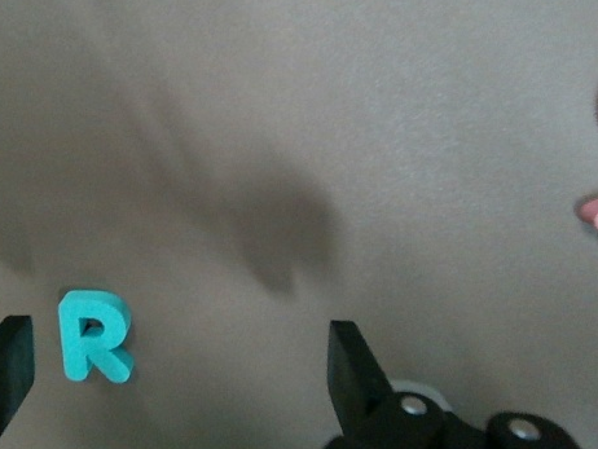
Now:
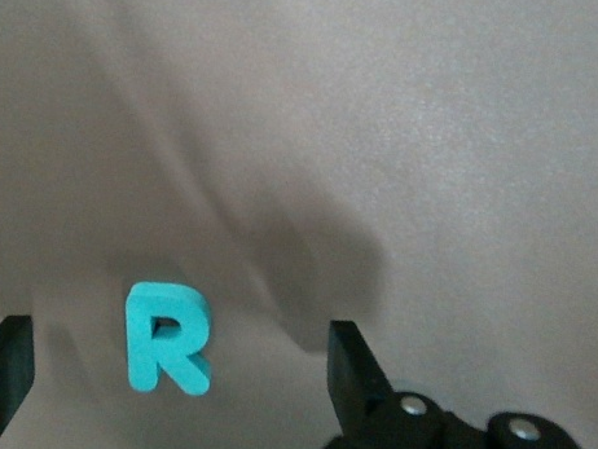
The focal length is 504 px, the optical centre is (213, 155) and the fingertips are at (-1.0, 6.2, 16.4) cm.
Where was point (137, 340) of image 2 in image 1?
[69, 338]
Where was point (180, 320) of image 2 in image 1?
[103, 320]
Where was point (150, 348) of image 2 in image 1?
[80, 344]
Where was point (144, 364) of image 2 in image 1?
[75, 357]
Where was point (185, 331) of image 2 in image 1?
[107, 329]
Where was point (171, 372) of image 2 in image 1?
[98, 364]
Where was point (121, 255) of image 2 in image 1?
[56, 268]
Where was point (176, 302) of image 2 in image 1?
[100, 306]
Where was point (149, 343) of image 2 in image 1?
[79, 340]
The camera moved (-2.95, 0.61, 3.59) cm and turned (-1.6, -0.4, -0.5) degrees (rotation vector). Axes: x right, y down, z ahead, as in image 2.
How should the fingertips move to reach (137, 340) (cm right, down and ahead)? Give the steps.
Same point in image 1: (69, 338)
Lens distortion: small
With the camera's turn undone = (69, 338) rotated by (1.6, 0.4, 0.5) degrees = (73, 321)
Parallax in x = 73 - 137 = -64 px
Pixels from centre = 73 - 213 = -140 px
Depth = (focal length × move right - pixels from centre × move ahead) / parallax = (504 × (-2.95) - (-140) × 3.59) / (-64) = (-1486.8 - (-502.6)) / (-64) = -984.2 / (-64) = 15.4 cm
Right of the camera = (x - centre x) × depth / focal length = (137 - 213) × 15.4 / 504 = -2.3 cm
Down from the camera = (y - centre y) × depth / focal length = (340 - 155) × 15.4 / 504 = 5.7 cm
Offset = (right, down, depth) - fingertips = (-2.3, 5.7, 15.4) - (-1.0, 6.2, 16.4) = (-1.3, -0.5, -1.0) cm
Would the fingertips close on that exact spot? yes
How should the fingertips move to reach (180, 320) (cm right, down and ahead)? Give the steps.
Same point in image 1: (103, 320)
Lens distortion: small
With the camera's turn undone = (103, 320) rotated by (1.6, 0.4, 0.5) degrees = (106, 303)
Parallax in x = 106 - 180 = -74 px
Pixels from centre = 106 - 213 = -107 px
Depth = (focal length × move right - pixels from centre × move ahead) / parallax = (504 × (-2.95) - (-107) × 3.59) / (-74) = (-1486.8 - (-384.13)) / (-74) = -1102.67 / (-74) = 14.9 cm
Right of the camera = (x - centre x) × depth / focal length = (180 - 213) × 14.9 / 504 = -1.0 cm
Down from the camera = (y - centre y) × depth / focal length = (320 - 155) × 14.9 / 504 = 4.9 cm
Offset = (right, down, depth) - fingertips = (-1.0, 4.9, 14.9) - (-1.0, 6.2, 16.4) = (0.0, -1.3, -1.5) cm
Would the fingertips close on that exact spot? maybe
